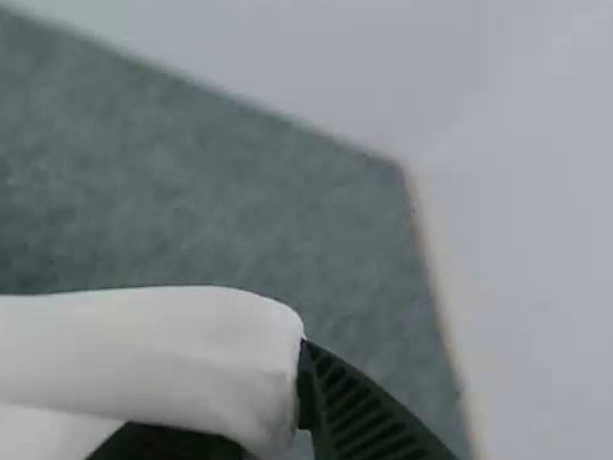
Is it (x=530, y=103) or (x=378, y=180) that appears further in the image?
(x=378, y=180)

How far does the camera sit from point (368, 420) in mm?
99

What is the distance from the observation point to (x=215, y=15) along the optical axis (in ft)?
1.76

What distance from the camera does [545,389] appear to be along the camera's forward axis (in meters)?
0.52

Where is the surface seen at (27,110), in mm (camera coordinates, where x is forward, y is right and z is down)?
(459, -221, -95)

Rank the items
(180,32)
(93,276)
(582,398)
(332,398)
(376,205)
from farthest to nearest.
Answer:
(376,205) → (180,32) → (582,398) → (93,276) → (332,398)

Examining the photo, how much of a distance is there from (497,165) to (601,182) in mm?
118

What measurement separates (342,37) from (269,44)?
0.07m

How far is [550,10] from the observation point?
0.56 meters

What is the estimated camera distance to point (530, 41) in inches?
22.79

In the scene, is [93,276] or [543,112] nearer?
[93,276]

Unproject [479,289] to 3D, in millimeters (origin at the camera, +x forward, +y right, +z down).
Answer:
(596, 186, 64)

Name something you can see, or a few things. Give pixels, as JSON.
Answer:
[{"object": "white shirt", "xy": [116, 352]}]

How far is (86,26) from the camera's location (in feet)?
1.75

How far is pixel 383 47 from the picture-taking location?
0.58 metres

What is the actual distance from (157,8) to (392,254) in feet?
1.12

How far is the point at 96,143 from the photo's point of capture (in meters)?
0.48

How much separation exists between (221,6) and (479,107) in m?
0.30
